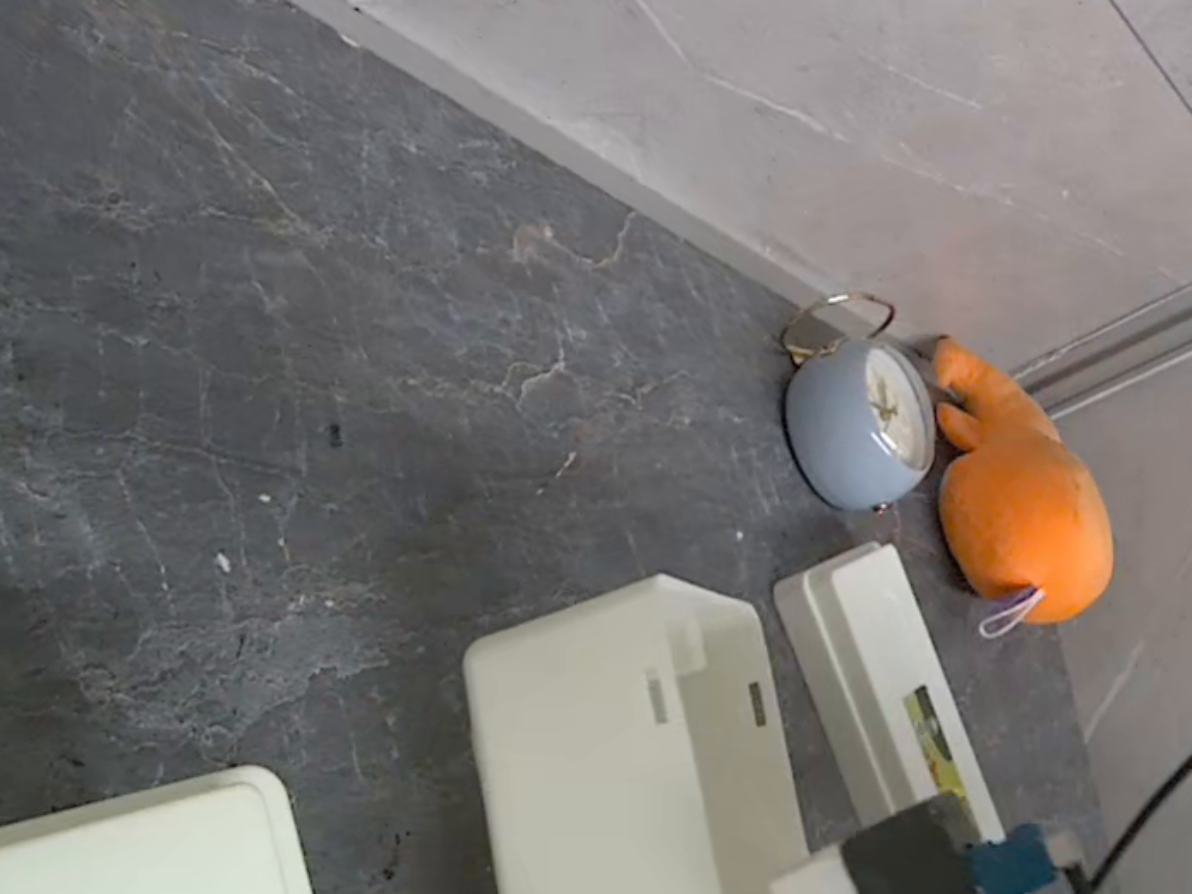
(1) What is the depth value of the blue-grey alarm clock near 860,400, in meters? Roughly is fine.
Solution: The blue-grey alarm clock near 860,400 sits about 0.61 m away.
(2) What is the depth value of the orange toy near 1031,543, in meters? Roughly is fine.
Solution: The orange toy near 1031,543 sits about 0.70 m away.
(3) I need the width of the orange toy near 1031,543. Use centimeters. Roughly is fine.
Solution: About 9 cm across.
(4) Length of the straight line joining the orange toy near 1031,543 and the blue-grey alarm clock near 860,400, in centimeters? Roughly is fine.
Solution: Roughly 16 cm.
